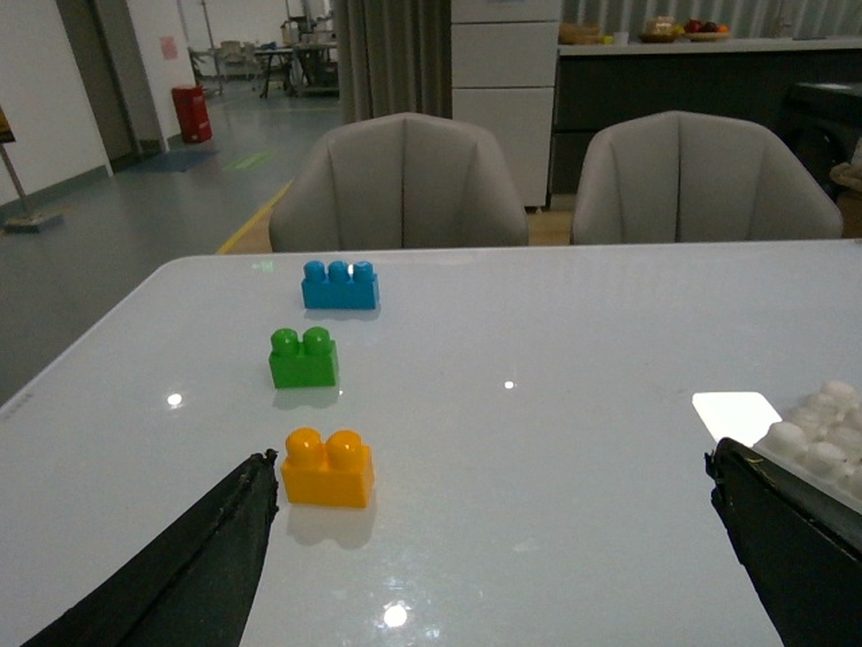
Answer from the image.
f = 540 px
What's the distance between the gripper's fingertips and the yellow block?
(A) 12.5 in
(B) 21.9 in
Answer:
A
